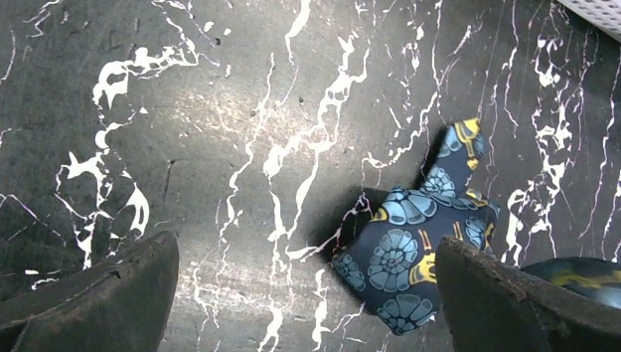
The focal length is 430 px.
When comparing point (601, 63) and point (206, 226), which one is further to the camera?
point (601, 63)

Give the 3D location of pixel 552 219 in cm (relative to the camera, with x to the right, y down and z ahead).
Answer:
(21.8, 3.9, 38.1)

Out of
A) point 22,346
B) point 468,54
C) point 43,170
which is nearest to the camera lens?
point 22,346

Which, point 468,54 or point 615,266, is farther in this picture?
point 468,54

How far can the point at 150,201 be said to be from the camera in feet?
0.84

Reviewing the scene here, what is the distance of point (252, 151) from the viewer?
0.28m

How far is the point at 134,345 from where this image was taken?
0.11 meters

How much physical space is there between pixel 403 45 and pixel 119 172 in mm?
213

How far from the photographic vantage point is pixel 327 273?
30.0cm

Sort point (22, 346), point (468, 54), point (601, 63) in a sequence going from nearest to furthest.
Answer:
1. point (22, 346)
2. point (468, 54)
3. point (601, 63)

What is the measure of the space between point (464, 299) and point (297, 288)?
18.5 cm

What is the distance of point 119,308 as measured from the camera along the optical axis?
104mm

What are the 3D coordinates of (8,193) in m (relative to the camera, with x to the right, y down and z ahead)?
(-0.162, 0.009, 0.228)

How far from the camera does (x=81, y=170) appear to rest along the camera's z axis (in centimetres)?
24.1

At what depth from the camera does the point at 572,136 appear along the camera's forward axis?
385 millimetres

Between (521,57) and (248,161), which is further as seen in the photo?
(521,57)

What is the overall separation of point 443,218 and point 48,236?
0.24 meters

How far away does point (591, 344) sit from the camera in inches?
2.59

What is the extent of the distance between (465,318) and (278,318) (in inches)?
7.47

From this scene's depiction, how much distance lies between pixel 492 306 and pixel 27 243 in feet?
0.78

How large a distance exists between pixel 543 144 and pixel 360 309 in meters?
0.22

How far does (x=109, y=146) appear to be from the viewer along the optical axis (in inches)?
9.70

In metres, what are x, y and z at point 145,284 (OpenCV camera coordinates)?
(-0.046, 0.031, 0.120)
